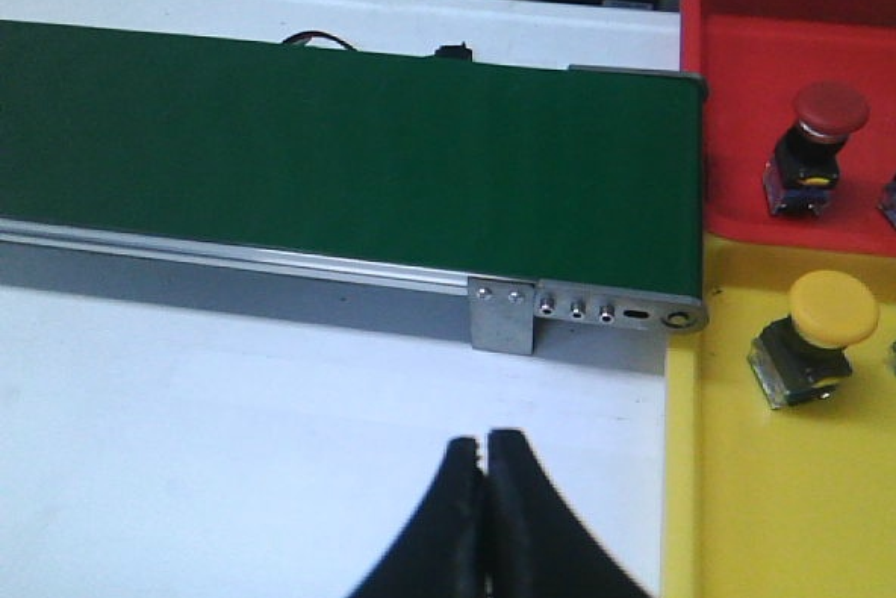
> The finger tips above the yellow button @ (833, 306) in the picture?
No.
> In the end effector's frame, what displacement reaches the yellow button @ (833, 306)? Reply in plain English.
The gripper should go 15.0 centimeters right, 5.2 centimeters down and 20.8 centimeters forward.
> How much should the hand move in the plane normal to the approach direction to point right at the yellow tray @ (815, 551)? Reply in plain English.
Aligning the claw with the yellow tray @ (815, 551) in gripper coordinates takes 14.9 centimeters right and 16.2 centimeters down.
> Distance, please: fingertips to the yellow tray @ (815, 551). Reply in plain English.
28.6 centimeters away.
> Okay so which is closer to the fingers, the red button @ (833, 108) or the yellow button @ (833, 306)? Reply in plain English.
The answer is the yellow button.
